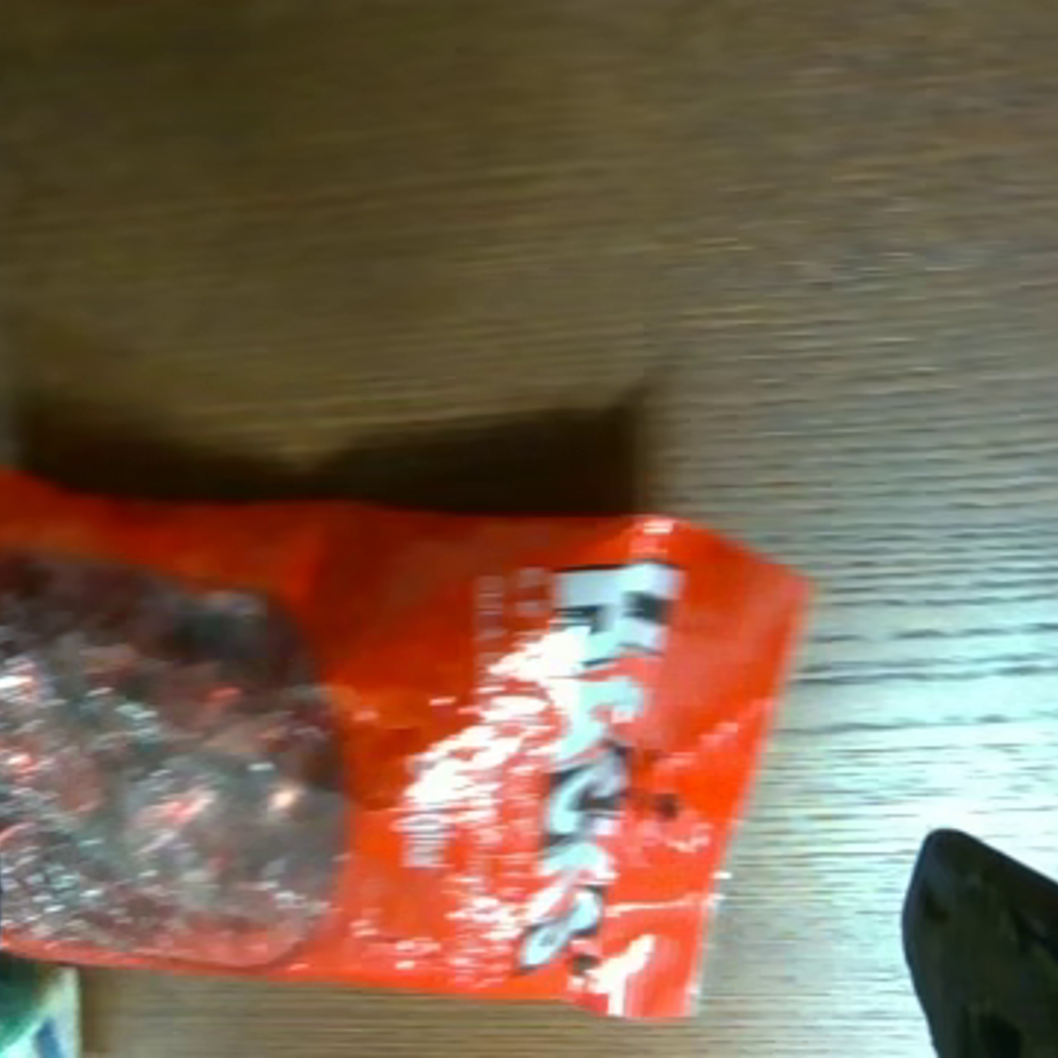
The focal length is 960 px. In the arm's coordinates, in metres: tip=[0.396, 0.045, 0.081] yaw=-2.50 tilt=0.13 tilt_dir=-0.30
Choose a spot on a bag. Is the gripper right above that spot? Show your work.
Bag: pixel (342, 739)
Going straight down, the gripper lands at: (477, 630)
Offset right in the image ≈ -0.022 m
Offset up in the image ≈ -0.019 m
Image right, in the arm's axes = (cos(yaw), sin(yaw)) = (cos(-2.50), sin(-2.50)) = (-0.801, -0.598)
Image up, in the arm's axes = (-sin(yaw), cos(yaw)) = (0.598, -0.801)
Move = offset right · image right + offset up · image up = -0.022 · (-0.801, -0.598) + (-0.019) · (0.598, -0.801) = (0.006, 0.028) m
Goal = tip + move = (0.396, 0.045) + (0.006, 0.028) = (0.402, 0.073) m
Distance to move = √(0.006² + 0.028²) = 0.029 m
Lined up (within 0.02 m)? 0.029 ≥ 0.02, so no
